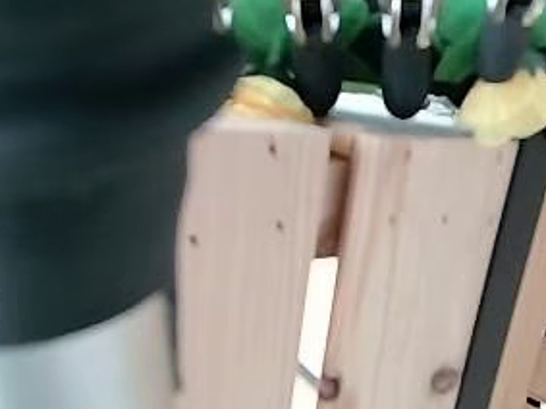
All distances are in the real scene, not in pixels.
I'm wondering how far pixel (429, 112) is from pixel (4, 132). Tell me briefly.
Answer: I get 137 millimeters.
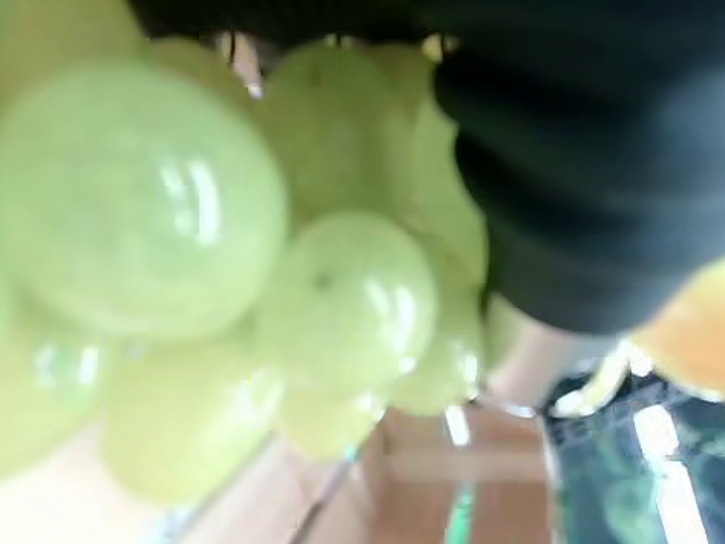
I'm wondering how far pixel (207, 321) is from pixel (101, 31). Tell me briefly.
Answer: I get 41 millimeters.
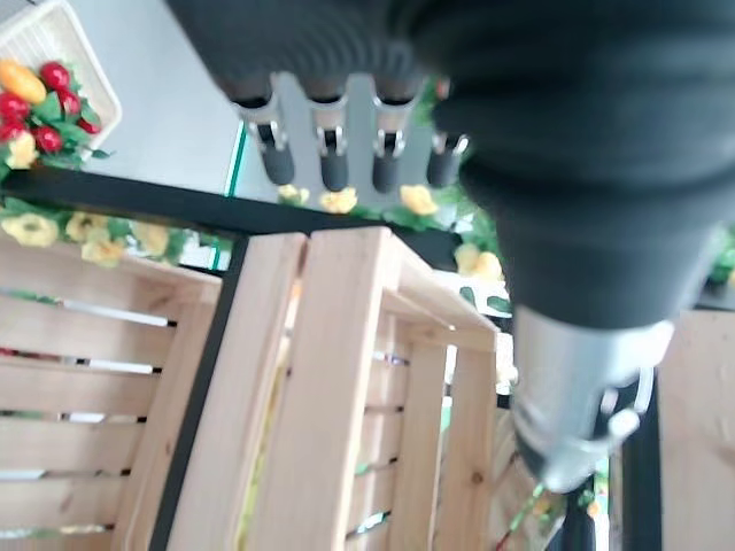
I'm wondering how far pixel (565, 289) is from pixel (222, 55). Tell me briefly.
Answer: I get 88 millimeters.
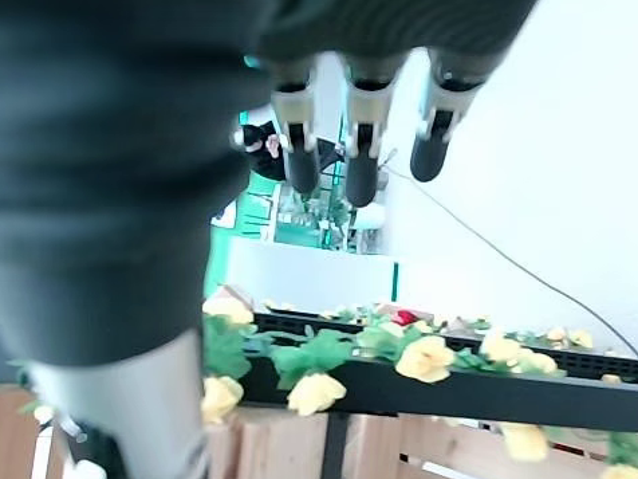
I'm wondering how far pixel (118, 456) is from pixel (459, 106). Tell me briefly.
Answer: I get 146 millimeters.
